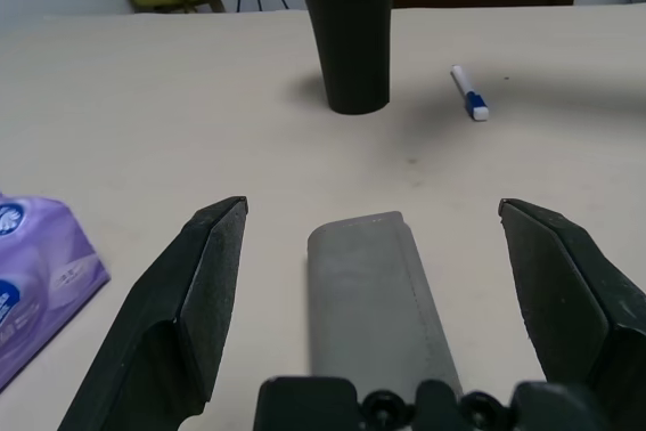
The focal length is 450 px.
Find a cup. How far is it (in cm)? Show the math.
Location: (350, 38)
Edge pixels: (318, 49), (390, 32)
Apparent size = sqrt((390 - 318)^2 + (49 - 32)^2) = 74 px
True size ≈ 6.4 cm
Distance from the camera = focal length * true size / apparent size = 450 * 6.4 / 74 = 38.9 cm
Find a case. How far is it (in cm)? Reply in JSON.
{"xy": [375, 295], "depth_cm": 20.4}
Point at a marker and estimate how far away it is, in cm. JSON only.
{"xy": [467, 91], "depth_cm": 41.0}
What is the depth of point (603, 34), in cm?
50.1
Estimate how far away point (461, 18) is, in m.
0.618
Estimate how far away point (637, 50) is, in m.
0.454
